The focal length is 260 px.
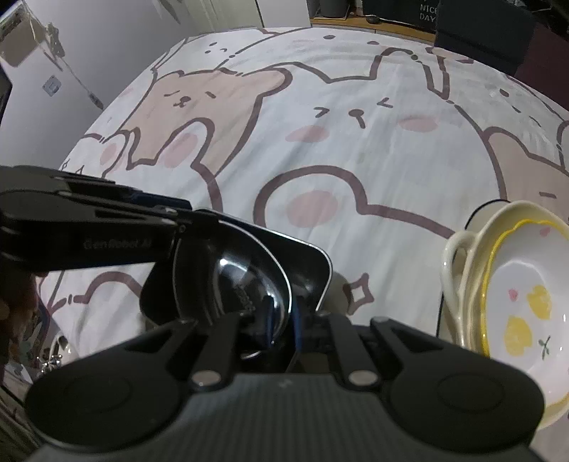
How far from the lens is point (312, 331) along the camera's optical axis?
0.096 m

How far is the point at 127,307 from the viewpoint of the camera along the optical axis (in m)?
0.241

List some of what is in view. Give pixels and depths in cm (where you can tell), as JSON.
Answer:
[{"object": "black square plate", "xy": [309, 269]}, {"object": "black bowl", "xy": [227, 280], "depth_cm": 18.5}]

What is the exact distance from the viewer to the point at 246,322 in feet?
0.318

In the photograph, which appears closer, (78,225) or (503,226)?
(78,225)

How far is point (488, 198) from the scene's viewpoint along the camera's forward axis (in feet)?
0.715

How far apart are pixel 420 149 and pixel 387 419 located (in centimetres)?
28.8

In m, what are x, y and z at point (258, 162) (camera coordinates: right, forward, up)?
(-0.031, 0.287, 0.088)

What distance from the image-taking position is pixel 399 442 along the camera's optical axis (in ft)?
0.114

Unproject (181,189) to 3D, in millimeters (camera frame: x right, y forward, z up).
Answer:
(-124, 293, 60)

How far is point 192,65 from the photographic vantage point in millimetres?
443

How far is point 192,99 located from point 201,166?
0.563 feet

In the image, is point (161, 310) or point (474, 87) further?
point (474, 87)

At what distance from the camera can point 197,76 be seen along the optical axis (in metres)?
0.412

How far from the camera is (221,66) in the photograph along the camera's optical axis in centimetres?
41.0

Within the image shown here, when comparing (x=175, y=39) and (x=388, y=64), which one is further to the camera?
(x=175, y=39)

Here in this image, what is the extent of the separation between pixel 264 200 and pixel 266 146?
0.251ft

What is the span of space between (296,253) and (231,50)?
1.630 feet
